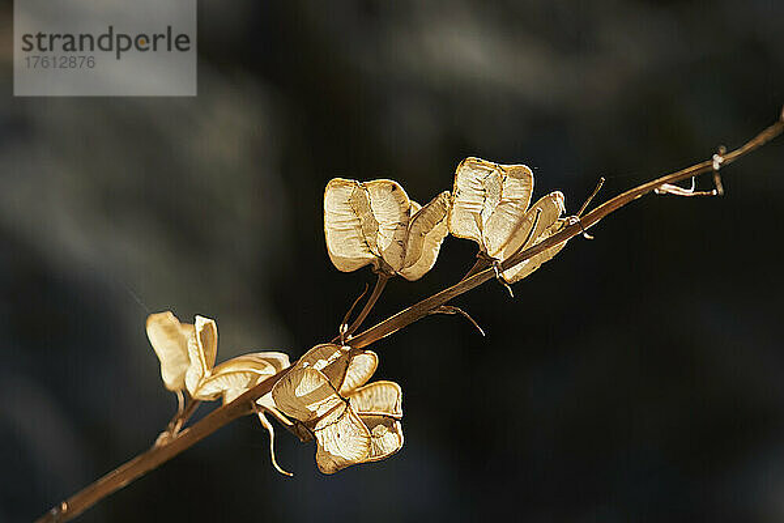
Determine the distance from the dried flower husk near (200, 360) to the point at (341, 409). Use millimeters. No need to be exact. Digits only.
31

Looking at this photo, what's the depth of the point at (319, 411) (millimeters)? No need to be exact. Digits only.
155

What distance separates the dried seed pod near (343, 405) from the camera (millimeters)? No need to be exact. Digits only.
157

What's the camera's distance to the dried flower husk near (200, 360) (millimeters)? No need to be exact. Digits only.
178

